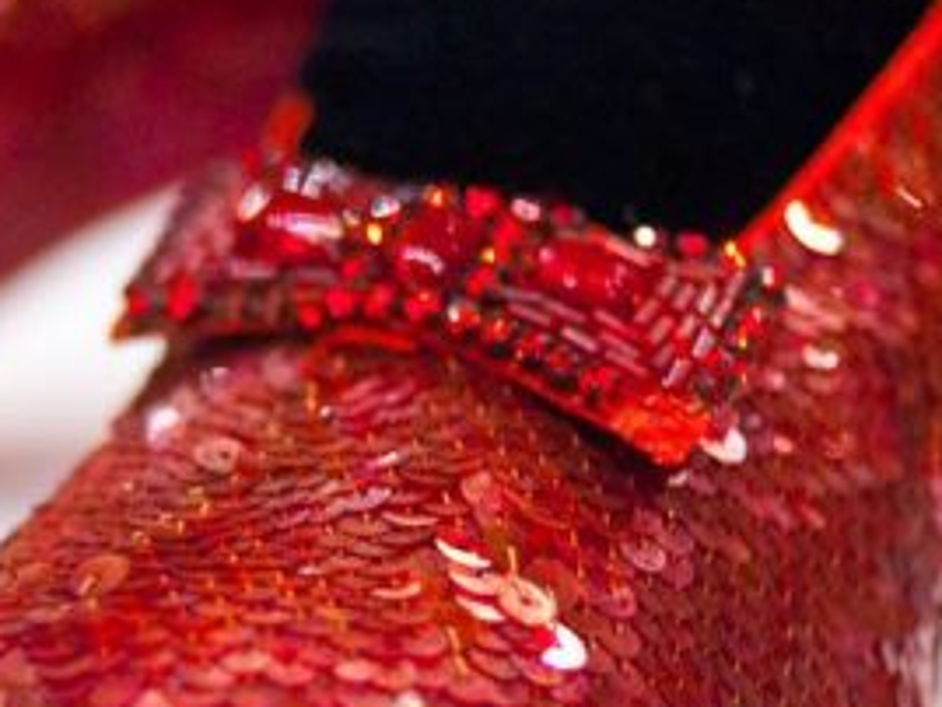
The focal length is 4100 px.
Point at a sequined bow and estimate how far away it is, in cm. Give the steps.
Position in the image: (471, 288)
Edges: (169, 232), (751, 344)
Apparent span = sqrt((751 - 169)**2 + (344 - 232)**2) = 593 px
Actual span ~ 4.9 cm
Depth = focal length * actual span / apparent span = 4100 * 4.9 / 593 = 33.9 cm
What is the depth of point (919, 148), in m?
0.357
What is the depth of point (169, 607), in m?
0.311
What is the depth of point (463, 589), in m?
0.317
